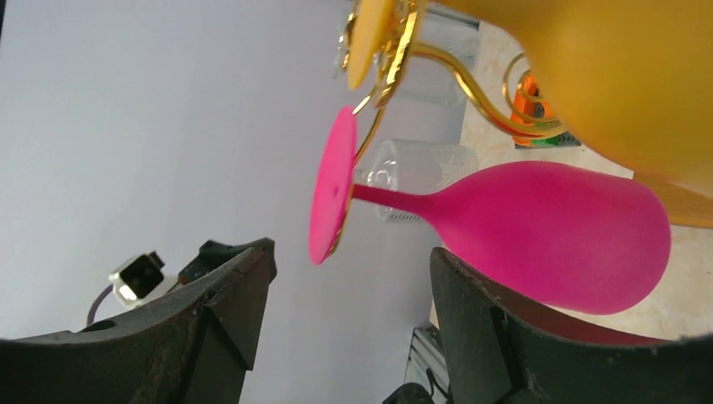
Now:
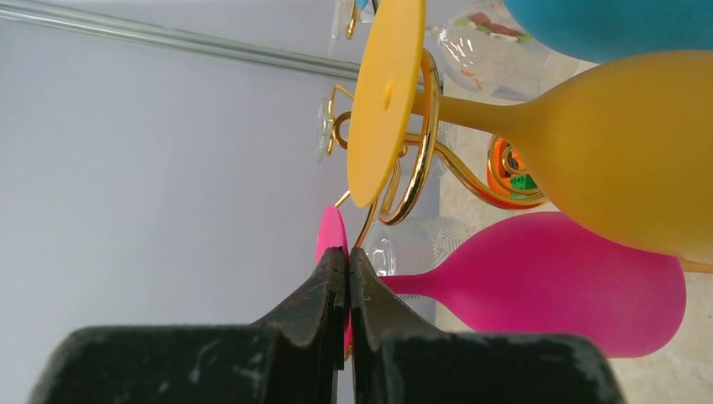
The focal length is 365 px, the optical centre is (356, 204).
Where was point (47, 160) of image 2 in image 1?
[73, 68]
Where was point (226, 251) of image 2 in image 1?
[242, 175]
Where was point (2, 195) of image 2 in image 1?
[33, 100]
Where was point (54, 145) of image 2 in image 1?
[79, 53]
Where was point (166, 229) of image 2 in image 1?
[186, 148]
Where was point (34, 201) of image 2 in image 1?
[62, 109]
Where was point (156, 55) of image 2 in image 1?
out of view
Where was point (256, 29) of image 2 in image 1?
out of view
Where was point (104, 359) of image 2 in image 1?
on the gripper
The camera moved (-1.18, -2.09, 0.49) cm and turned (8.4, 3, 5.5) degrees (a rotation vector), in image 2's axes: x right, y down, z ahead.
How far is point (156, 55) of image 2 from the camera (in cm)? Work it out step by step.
In image 1: out of view, so can't triangulate
Depth ≈ 75.9 cm
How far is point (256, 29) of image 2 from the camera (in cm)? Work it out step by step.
In image 1: out of view, so can't triangulate
Depth ≈ 73.7 cm
